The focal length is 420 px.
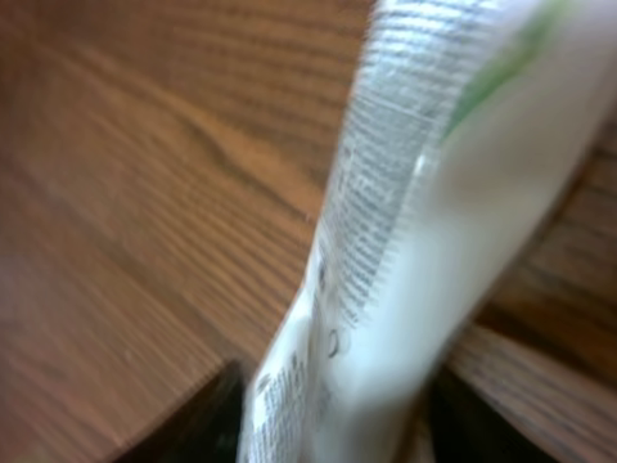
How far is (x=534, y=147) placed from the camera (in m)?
0.092

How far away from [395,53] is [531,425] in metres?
0.104

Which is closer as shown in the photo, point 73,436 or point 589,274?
point 589,274

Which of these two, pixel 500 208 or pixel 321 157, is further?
pixel 321 157

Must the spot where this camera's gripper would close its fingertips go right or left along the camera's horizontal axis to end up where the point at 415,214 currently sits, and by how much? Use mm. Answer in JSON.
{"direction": "right", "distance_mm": 22}

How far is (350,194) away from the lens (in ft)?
0.391

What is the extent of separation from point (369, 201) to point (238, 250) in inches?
2.29

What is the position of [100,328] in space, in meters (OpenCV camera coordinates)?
(-0.099, 0.046, 0.205)

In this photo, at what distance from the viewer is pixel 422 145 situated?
0.105 meters

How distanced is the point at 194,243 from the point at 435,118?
0.102 meters

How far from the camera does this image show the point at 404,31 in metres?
0.107

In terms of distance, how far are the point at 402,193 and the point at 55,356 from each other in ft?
0.713

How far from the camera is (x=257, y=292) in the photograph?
15.0 centimetres

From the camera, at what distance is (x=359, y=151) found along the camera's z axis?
4.62 inches

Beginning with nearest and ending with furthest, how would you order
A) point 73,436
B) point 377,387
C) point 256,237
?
point 377,387 → point 256,237 → point 73,436

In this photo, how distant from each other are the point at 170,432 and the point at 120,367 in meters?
0.156

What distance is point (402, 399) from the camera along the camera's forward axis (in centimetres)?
11.5

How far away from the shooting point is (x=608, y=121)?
88 mm

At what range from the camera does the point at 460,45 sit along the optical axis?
0.097 meters

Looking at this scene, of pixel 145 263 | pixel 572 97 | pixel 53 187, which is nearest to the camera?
pixel 572 97

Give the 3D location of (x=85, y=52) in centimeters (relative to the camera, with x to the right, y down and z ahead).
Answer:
(-9.7, -7.8, 18.6)

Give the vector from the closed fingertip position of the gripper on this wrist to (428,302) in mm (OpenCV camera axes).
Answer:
(26, -15, 14)

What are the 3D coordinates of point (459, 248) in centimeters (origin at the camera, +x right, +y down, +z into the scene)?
(3.8, 0.4, 10.3)

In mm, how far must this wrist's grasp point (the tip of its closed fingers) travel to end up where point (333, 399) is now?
31

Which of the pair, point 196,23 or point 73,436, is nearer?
point 196,23

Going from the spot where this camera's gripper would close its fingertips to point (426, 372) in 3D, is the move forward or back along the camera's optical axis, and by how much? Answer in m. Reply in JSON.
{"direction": "forward", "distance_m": 0.018}

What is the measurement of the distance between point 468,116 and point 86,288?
0.191 meters
